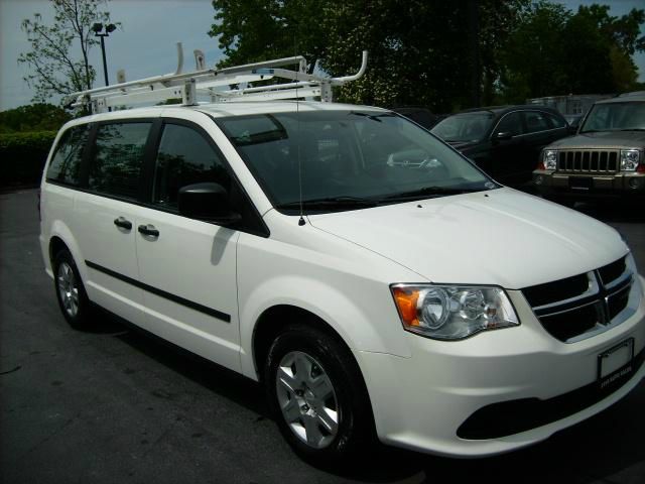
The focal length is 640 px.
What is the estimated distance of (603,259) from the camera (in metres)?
3.05

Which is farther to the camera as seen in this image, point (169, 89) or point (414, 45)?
point (414, 45)

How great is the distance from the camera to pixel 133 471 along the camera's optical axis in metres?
3.24

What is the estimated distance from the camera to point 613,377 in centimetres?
292

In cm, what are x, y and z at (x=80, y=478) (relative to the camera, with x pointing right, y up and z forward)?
(-121, -118, 321)

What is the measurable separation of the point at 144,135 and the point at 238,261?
59.3 inches

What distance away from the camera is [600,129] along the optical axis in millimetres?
9742

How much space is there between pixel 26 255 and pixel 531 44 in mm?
49028

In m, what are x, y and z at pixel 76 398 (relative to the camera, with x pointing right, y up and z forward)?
(-1.60, -1.02, 4.19)

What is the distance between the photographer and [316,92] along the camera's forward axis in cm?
521

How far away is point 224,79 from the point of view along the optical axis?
4684 millimetres

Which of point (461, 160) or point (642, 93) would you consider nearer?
point (461, 160)

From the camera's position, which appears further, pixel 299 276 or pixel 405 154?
pixel 405 154

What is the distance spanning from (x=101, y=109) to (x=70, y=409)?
2694mm

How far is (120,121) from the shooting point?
4762mm

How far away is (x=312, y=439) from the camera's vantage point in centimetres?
311

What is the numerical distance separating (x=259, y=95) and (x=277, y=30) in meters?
26.6

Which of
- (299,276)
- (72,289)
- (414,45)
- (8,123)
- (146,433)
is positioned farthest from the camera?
(8,123)

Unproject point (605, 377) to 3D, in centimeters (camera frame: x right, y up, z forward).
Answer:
(126, -60, 286)

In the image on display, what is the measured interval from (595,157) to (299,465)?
7.25 metres

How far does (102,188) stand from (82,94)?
150 cm

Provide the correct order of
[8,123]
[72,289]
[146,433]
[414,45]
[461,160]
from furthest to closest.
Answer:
[8,123], [414,45], [72,289], [461,160], [146,433]

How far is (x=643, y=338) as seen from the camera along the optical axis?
10.3 feet
